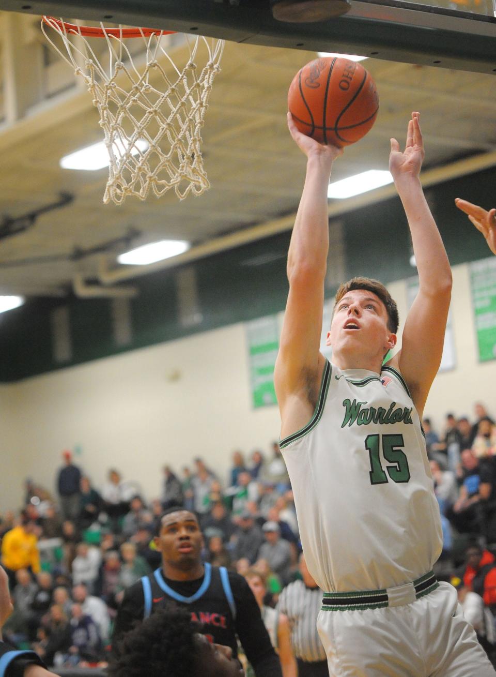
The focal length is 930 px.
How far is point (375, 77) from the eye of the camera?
10641mm

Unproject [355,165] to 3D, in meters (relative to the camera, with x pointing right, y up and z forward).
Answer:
(1.54, 2.46, 13.20)

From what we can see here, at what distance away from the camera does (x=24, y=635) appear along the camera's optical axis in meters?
13.1

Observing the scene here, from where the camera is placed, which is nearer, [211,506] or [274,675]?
[274,675]

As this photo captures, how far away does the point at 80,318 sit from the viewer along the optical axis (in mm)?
19625

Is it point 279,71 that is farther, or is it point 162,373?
point 162,373

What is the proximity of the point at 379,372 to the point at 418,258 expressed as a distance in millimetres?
388

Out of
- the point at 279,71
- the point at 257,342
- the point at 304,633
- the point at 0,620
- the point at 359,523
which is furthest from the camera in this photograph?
the point at 257,342

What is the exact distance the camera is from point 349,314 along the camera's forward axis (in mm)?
2914

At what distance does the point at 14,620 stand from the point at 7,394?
8657mm

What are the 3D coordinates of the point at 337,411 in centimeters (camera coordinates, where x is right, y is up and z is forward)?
(26, -21, 272)

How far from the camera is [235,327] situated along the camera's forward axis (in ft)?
55.6

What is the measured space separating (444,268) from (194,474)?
14324 millimetres

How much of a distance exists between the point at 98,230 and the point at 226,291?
254 cm

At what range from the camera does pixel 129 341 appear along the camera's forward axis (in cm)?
1888

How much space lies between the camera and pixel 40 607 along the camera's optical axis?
44.5ft

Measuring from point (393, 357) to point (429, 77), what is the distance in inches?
337

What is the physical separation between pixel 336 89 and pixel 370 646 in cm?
174

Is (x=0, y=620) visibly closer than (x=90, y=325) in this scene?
Yes

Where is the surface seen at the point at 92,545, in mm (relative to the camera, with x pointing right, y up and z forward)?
(-2702, -3606, 16109)

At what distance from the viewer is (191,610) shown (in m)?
3.93

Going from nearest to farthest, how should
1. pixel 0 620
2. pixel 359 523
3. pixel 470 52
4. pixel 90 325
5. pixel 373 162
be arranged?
pixel 0 620 → pixel 359 523 → pixel 470 52 → pixel 373 162 → pixel 90 325

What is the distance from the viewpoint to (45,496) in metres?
19.7
